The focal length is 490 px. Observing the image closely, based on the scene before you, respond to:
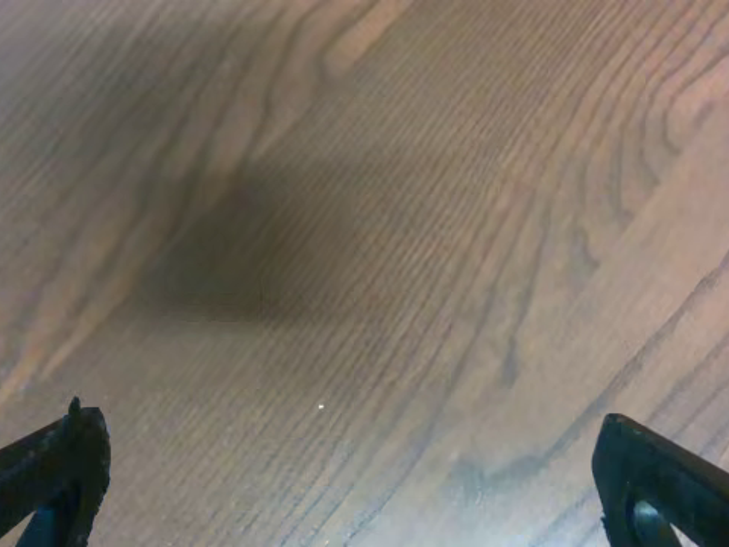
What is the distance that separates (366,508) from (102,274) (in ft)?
0.586

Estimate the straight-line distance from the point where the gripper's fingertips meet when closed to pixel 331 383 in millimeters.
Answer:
153

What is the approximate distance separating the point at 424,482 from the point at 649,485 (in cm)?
17.0

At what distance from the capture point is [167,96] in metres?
0.281

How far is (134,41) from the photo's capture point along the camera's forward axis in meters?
0.289

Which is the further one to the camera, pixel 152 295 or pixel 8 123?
pixel 8 123

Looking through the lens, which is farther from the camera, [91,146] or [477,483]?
[91,146]

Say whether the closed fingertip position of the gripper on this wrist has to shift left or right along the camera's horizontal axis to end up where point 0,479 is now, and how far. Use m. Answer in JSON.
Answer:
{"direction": "left", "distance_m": 0.047}

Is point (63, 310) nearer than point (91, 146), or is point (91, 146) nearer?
point (63, 310)

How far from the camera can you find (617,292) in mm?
265

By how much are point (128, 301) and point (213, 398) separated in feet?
0.223

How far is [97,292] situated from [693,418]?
31.0 centimetres

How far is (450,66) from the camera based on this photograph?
0.294 meters

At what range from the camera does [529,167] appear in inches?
11.02

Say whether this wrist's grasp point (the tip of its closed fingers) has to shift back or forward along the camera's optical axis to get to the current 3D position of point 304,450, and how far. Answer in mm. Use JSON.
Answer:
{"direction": "forward", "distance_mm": 142}

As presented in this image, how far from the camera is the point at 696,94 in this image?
0.976ft

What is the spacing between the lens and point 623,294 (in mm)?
265

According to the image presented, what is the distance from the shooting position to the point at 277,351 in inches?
9.77

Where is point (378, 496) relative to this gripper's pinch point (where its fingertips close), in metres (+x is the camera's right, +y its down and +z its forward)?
(0.010, 0.071, 0.139)

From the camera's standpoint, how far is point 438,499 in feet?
0.771

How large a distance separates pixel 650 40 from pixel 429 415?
265mm

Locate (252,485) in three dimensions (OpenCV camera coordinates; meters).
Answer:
(-0.053, 0.101, 0.232)

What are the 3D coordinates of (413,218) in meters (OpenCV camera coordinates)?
(0.027, -0.030, 0.269)

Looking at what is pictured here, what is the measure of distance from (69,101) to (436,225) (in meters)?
0.223

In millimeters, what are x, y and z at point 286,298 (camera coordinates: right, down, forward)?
(-41, 13, 255)
